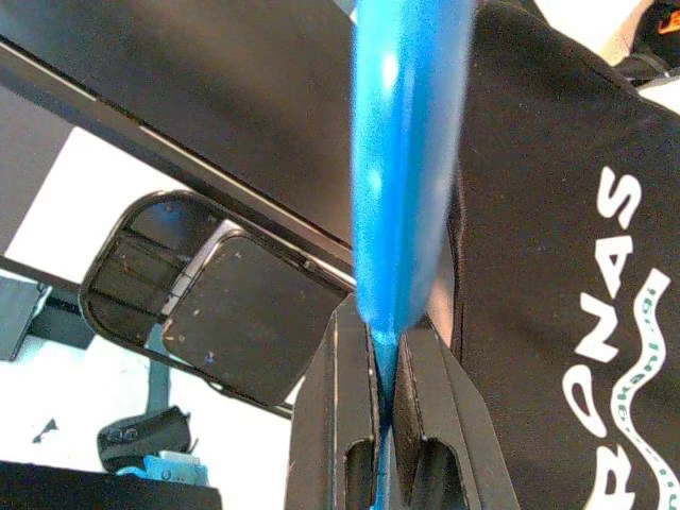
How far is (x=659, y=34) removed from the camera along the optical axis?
96.5 cm

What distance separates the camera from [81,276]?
90.2 centimetres

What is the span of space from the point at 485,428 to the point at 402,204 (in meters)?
0.04

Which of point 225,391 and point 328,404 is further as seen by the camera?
point 225,391

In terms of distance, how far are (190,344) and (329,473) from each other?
1.03 metres

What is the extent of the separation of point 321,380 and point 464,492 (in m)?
0.03

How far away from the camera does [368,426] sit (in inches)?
2.64

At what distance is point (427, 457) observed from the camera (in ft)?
0.23

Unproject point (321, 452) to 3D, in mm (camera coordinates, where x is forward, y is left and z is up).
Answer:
(65, 3, -31)

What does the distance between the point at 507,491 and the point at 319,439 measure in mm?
31

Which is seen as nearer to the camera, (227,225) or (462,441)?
(462,441)

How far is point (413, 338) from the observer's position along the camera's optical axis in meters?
0.08

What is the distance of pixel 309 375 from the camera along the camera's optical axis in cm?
8.2

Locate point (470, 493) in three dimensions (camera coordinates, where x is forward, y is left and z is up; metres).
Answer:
(0.067, -0.020, -0.040)

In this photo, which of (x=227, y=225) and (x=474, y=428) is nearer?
(x=474, y=428)

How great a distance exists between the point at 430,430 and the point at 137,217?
0.92 m

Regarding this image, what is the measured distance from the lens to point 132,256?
900mm

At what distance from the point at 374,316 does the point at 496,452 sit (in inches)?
1.17

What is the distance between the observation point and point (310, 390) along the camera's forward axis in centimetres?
7.7

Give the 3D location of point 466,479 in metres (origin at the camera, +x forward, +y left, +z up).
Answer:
(0.064, -0.019, -0.036)

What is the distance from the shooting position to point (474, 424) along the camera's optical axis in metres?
0.07
